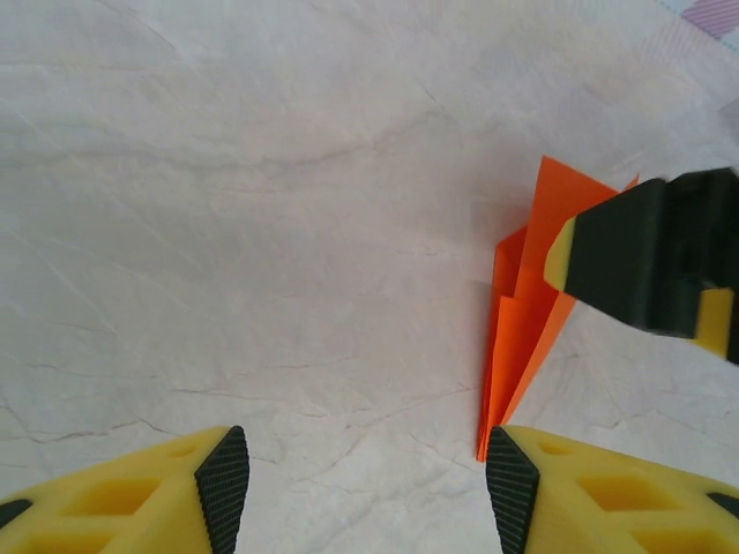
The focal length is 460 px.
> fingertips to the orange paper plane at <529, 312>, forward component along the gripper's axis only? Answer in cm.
16.3 centimetres.
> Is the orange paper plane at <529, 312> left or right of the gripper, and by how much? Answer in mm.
98 millimetres right.
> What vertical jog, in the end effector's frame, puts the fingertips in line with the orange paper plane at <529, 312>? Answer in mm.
63 millimetres down.
